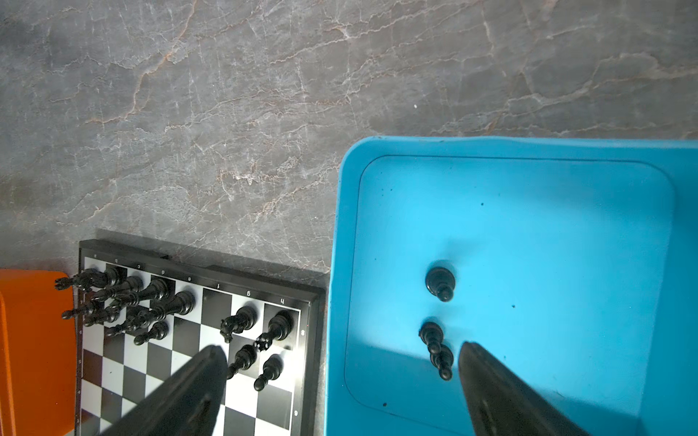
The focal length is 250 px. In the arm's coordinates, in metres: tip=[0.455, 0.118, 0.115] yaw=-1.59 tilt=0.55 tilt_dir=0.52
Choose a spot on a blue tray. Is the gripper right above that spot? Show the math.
Blue tray: pixel (558, 224)
Where the gripper would land: (377, 286)
Gap right in the picture ≈ 0.115 m
Gap up in the picture ≈ 0.044 m
Picture right, in the arm's axes = (cos(yaw), sin(yaw)) = (cos(-1.59), sin(-1.59)) = (-0.019, -1.000)
Picture up, in the arm's axes = (-sin(yaw), cos(yaw)) = (1.000, -0.019)
Move = gap right × picture right + gap up × picture up = 0.115 × (-0.019, -1.000) + 0.044 × (1.000, -0.019) = (0.042, -0.116) m
Goal = tip + move = (0.455, 0.118) + (0.042, -0.116) = (0.497, 0.002) m
Distance to move = √(0.042² + (-0.116)²) = 0.123 m
Lined up (within 0.02 m)? 0.123 ≥ 0.02, so no
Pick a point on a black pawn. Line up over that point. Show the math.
Black pawn: pixel (272, 368)
Where the gripper would land: (377, 286)
Gap right in the picture ≈ -0.080 m
Gap up in the picture ≈ -0.063 m
Picture right, in the arm's axes = (cos(yaw), sin(yaw)) = (cos(-1.59), sin(-1.59)) = (-0.019, -1.000)
Picture up, in the arm's axes = (-sin(yaw), cos(yaw)) = (1.000, -0.019)
Move = gap right × picture right + gap up × picture up = -0.080 × (-0.019, -1.000) + (-0.063) × (1.000, -0.019) = (-0.061, 0.081) m
Goal = tip + move = (0.455, 0.118) + (-0.061, 0.081) = (0.394, 0.199) m
Distance to move = √((-0.061)² + 0.081²) = 0.101 m
Lined up before the move (within 0.02 m)? 0.101 ≥ 0.02, so no
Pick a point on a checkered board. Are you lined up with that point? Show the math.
Checkered board: pixel (122, 370)
Where the gripper would land: (377, 286)
Gap right in the picture ≈ -0.260 m
Gap up in the picture ≈ -0.097 m
Picture right, in the arm's axes = (cos(yaw), sin(yaw)) = (cos(-1.59), sin(-1.59)) = (-0.019, -1.000)
Picture up, in the arm's axes = (-sin(yaw), cos(yaw)) = (1.000, -0.019)
Move = gap right × picture right + gap up × picture up = -0.260 × (-0.019, -1.000) + (-0.097) × (1.000, -0.019) = (-0.092, 0.262) m
Goal = tip + move = (0.455, 0.118) + (-0.092, 0.262) = (0.363, 0.380) m
Distance to move = √((-0.092)² + 0.262²) = 0.278 m
Lined up (within 0.02 m)? 0.278 ≥ 0.02, so no
